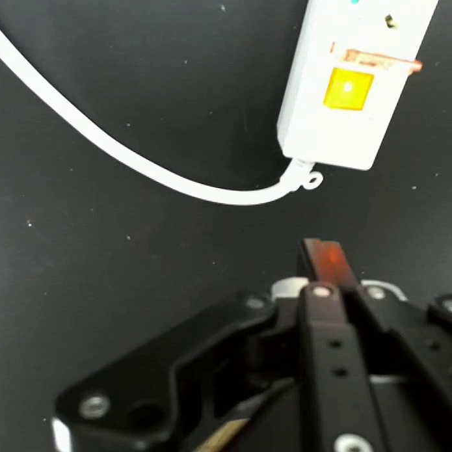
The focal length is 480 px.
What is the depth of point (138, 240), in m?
0.328
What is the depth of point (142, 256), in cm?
33.7
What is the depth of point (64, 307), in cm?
36.3
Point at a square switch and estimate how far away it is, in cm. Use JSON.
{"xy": [349, 88], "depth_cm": 22.9}
